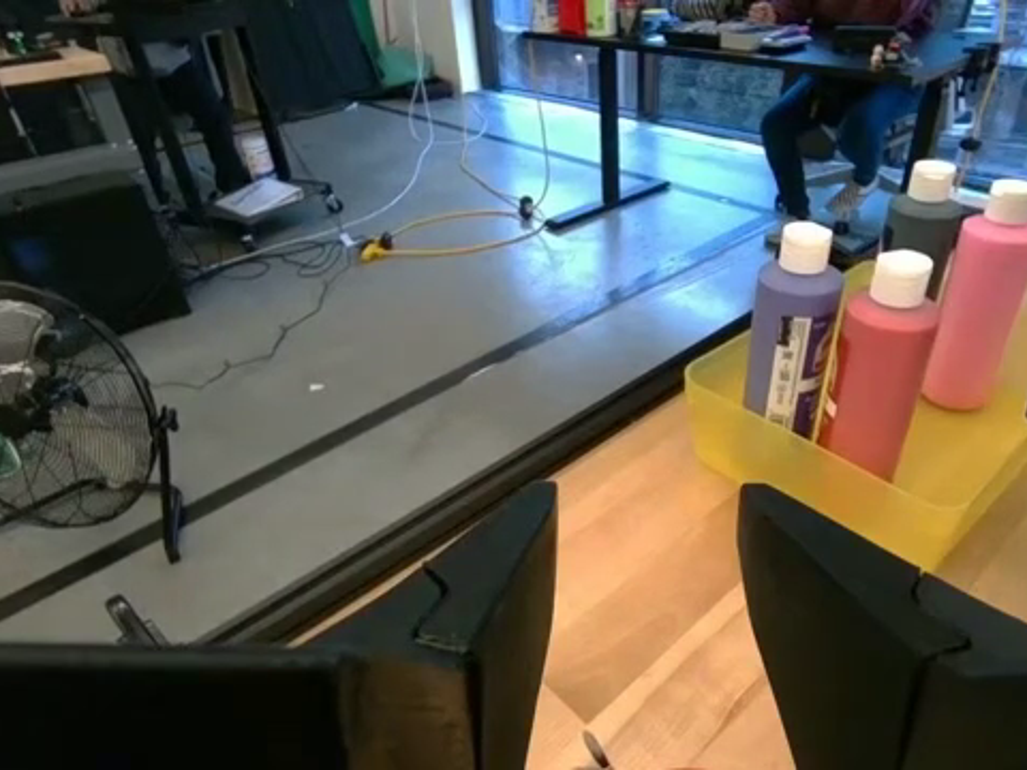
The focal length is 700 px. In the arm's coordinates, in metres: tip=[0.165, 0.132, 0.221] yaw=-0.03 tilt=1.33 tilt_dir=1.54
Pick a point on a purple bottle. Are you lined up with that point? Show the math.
Purple bottle: pixel (796, 281)
Where the gripper would land if lowered vertically: below the image
Error right in the image ≈ 0.110 m
Error up in the image ≈ 0.283 m
Image right, in the arm's axes = (cos(yaw), sin(yaw)) = (cos(-0.03), sin(-0.03)) = (1.000, -0.030)
Image up, in the arm's axes = (-sin(yaw), cos(yaw)) = (0.030, 1.000)
Move = error right * image right + error up * image up = 0.110 * (1.000, -0.030) + 0.283 * (0.030, 1.000) = (0.118, 0.280) m
Target = tip + move = (0.165, 0.132) + (0.118, 0.280) = (0.283, 0.412) m
Length of the move = sqrt(0.118^2 + 0.280^2) = 0.304 m
Lined up (within 0.02 m)? 0.304 >= 0.02, so no
